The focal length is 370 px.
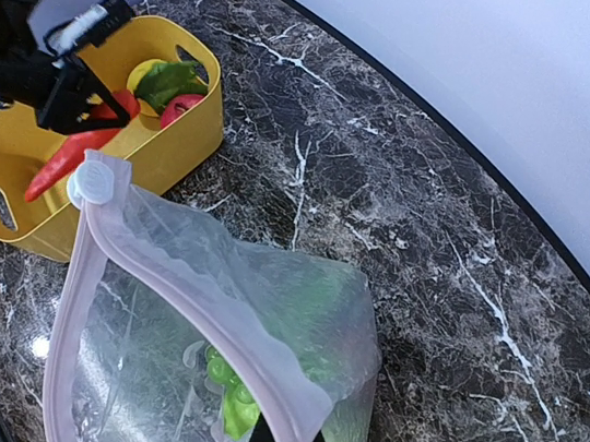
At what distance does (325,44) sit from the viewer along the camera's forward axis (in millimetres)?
544

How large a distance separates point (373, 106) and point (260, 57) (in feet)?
0.615

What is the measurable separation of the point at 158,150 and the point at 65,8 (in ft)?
1.555

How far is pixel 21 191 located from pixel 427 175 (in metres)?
0.534

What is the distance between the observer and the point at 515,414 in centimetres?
34.0

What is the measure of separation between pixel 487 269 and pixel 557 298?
0.373ft

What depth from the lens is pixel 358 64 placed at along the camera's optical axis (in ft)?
1.727

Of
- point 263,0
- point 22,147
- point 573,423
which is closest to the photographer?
point 573,423

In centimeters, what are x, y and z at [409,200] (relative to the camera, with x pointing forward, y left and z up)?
(44.0, -13.9, 2.5)

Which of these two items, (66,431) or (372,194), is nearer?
(66,431)

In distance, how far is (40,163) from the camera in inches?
17.37

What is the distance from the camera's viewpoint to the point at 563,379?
352 mm

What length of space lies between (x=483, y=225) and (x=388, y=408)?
0.813ft

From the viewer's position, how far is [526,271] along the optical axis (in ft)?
1.329

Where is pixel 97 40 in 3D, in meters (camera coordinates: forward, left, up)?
(0.301, 0.191, 0.176)

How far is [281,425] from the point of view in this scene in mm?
74

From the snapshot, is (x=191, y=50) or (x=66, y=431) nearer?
(x=66, y=431)

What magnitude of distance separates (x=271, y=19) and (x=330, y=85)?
0.184 meters

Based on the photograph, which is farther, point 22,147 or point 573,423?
point 22,147

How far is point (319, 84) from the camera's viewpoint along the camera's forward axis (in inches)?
20.04

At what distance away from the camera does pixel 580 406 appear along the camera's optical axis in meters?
0.336

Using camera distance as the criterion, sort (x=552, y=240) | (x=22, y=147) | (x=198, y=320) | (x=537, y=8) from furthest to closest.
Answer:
(x=552, y=240), (x=22, y=147), (x=537, y=8), (x=198, y=320)

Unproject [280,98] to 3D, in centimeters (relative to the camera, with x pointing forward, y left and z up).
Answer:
(49.8, 2.0, 16.9)
